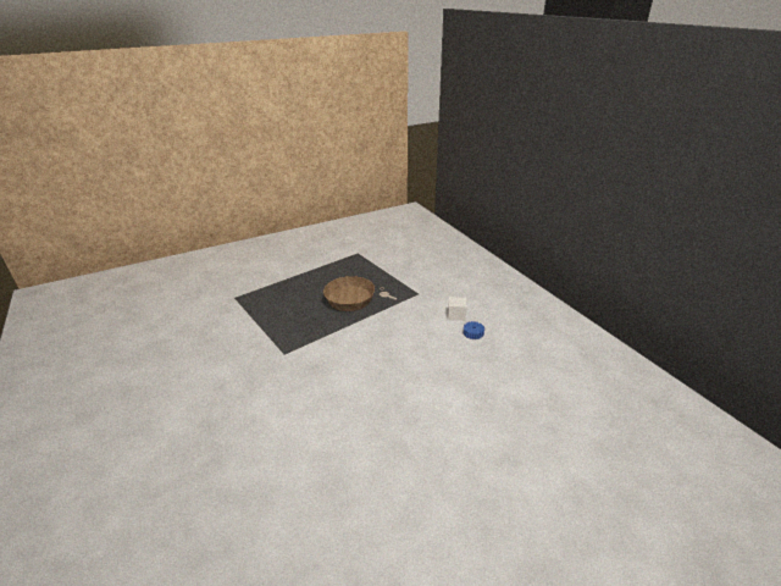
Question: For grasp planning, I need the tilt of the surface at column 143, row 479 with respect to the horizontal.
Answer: 0°

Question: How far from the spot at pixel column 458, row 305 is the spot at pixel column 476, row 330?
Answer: 2.7 inches

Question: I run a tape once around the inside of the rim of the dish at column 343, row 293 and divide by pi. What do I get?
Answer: 4.5 inches

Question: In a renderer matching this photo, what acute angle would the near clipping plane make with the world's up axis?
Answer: 33°

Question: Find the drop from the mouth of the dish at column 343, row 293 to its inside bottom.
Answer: 0.9 inches

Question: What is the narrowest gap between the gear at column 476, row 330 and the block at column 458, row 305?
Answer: 0.9 inches

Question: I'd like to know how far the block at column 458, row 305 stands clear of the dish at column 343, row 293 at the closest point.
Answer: 6.7 inches

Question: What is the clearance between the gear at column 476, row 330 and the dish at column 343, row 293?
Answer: 8.5 inches

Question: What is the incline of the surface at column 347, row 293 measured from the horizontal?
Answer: 1°

